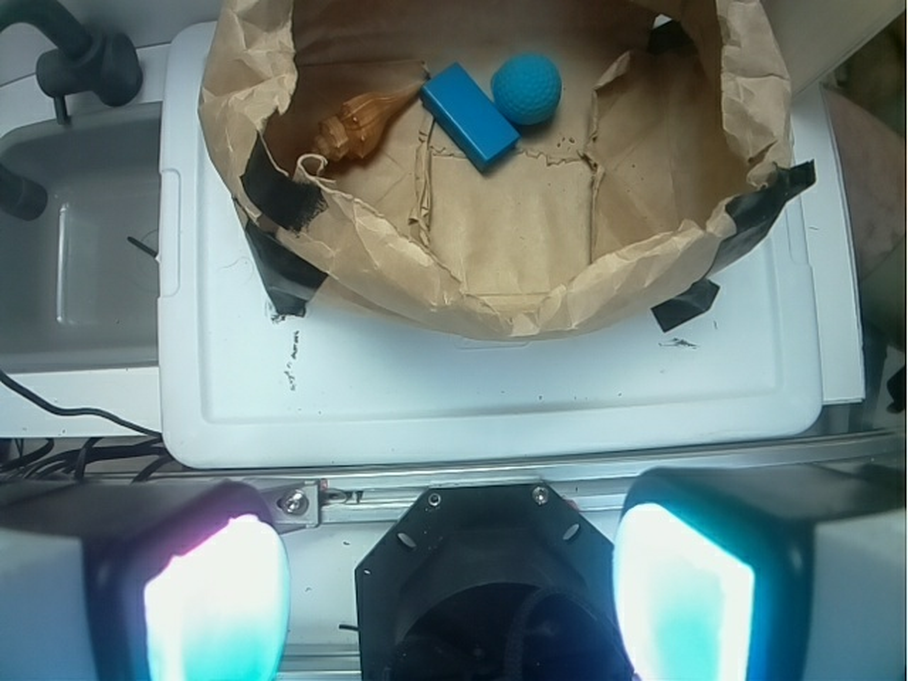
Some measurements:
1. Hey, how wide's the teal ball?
1.6 in
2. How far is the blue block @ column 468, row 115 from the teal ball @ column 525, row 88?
1.4 in
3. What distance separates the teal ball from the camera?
10.1 in
